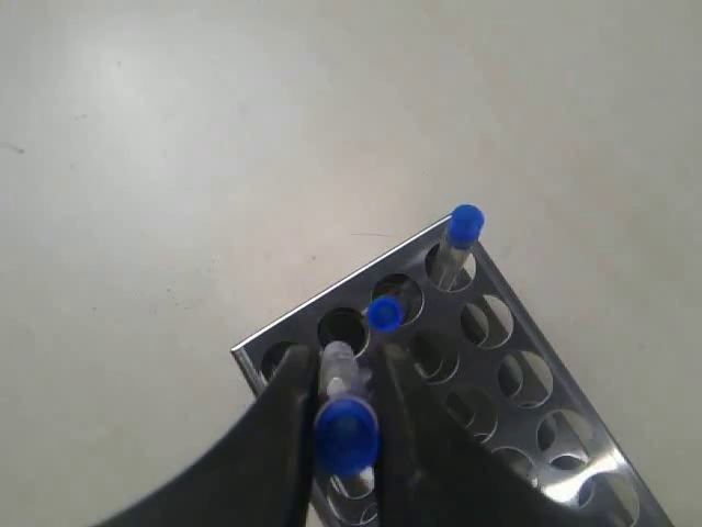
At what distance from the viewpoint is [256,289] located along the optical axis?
1.002 ft

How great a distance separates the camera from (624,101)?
1.072 ft

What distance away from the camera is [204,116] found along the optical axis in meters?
0.331

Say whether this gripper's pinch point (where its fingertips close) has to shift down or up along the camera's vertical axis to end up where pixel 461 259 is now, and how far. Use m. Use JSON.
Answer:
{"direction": "up", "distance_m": 0.024}

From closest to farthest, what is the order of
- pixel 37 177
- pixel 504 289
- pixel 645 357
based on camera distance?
pixel 504 289 → pixel 645 357 → pixel 37 177

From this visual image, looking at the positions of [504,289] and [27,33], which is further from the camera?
[27,33]

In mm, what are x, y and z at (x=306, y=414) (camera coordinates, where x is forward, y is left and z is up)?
(89, 7, -29)

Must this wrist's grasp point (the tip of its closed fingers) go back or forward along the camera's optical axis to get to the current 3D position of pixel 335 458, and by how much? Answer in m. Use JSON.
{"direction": "back", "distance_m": 0.022}

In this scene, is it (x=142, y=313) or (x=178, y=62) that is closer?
(x=142, y=313)

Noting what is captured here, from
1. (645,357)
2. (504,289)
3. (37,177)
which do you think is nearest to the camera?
(504,289)

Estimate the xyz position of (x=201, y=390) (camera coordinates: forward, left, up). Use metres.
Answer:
(0.294, 0.080, -0.081)

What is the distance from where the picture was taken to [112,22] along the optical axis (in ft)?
1.144

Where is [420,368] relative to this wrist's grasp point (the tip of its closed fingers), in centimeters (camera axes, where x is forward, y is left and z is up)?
(9.9, -2.9, -2.0)

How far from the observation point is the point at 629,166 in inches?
12.51

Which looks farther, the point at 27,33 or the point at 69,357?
the point at 27,33

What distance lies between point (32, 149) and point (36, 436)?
0.165 meters

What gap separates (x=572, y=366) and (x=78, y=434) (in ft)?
0.873

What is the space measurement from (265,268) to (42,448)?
149 millimetres

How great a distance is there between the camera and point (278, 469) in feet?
0.233

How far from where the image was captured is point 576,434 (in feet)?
0.686

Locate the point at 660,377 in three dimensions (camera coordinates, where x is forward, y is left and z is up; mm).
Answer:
(291, -166, -73)

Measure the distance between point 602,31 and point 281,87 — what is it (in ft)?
0.662

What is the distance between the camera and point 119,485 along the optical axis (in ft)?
0.932

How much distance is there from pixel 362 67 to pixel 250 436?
0.291 m

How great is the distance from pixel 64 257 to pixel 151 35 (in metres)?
0.148

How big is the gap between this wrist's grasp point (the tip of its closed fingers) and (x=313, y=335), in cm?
9.8

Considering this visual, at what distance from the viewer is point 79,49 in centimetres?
34.5
